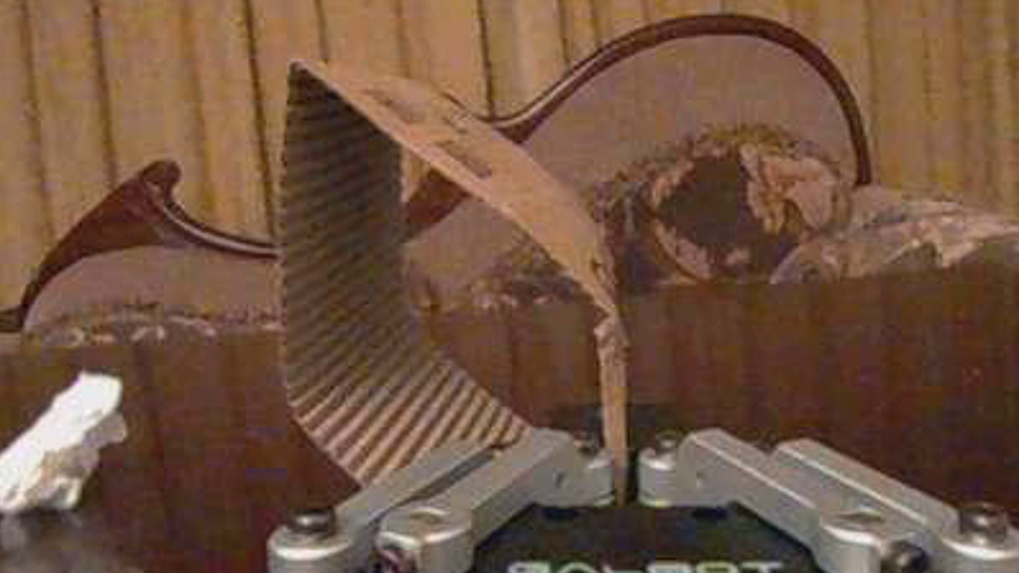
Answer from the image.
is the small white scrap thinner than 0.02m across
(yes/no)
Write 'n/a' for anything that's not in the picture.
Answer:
no
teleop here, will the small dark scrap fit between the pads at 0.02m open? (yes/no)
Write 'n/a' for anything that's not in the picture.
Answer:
n/a
